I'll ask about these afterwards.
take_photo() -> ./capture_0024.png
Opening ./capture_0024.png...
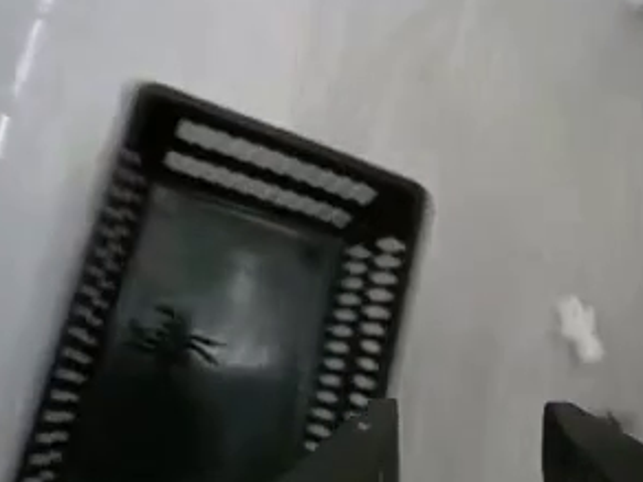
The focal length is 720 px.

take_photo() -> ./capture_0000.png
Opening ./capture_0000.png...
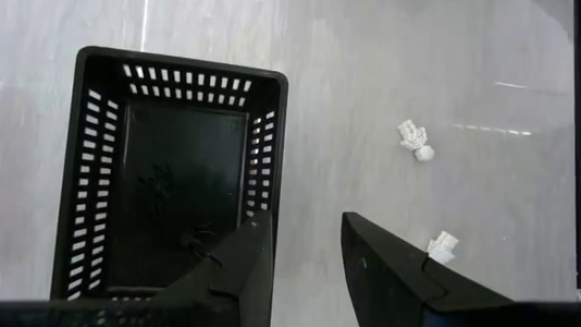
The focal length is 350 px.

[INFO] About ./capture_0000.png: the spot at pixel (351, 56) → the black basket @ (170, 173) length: 16.1 cm
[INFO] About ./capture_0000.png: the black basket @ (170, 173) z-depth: 23.2 cm
